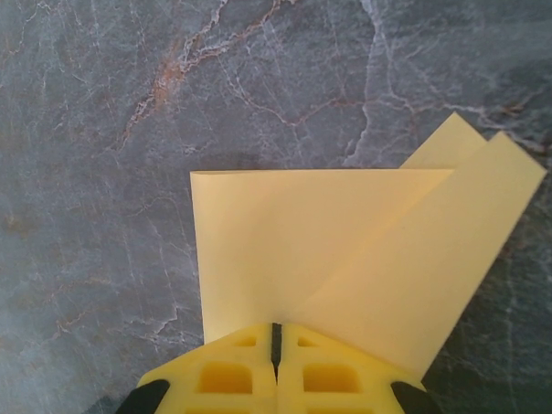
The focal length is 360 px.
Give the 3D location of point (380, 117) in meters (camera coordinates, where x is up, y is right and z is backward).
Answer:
(0.018, 0.021, -0.070)

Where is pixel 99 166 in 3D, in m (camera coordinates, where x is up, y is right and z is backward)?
(0.015, -0.067, -0.135)

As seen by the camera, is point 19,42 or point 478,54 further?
point 19,42

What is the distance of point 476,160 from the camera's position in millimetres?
61

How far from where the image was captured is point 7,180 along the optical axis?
0.193 metres

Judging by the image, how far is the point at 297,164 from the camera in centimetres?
8.3

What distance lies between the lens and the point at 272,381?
6.4cm

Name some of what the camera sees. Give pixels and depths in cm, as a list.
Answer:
- grey marbled table (94, 100): 12.9 cm

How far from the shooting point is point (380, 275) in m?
0.074

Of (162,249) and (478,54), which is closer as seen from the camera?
(478,54)

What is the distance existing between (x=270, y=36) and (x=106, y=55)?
0.227 ft

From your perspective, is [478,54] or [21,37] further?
[21,37]

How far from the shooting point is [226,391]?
7.3cm

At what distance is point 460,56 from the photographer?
0.196 ft

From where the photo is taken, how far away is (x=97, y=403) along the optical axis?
0.174 meters

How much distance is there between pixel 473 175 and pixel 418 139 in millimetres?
12

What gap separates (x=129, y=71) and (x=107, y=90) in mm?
15
